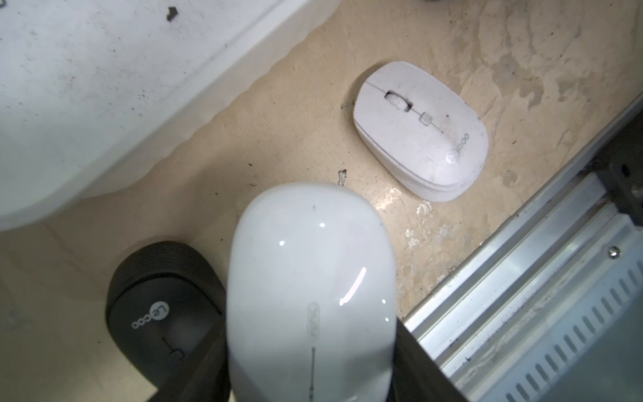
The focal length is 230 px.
Prompt: Find the distance between the glossy white mouse seen at (310, 279) and the black mouse seen at (162, 305). Answer in cm. Roughly is fine. Spell it out.
Response: ten centimetres

Prompt: For the black mouse seen at (162, 305) and the glossy white mouse seen at (310, 279), whose distance to the camera is larger?
Response: the black mouse

Prompt: What is the Euclidean distance between the spot at (88, 357) and the spot at (129, 211)? Answer in cm. Roughly is fine. Spell it out.
Response: nine centimetres

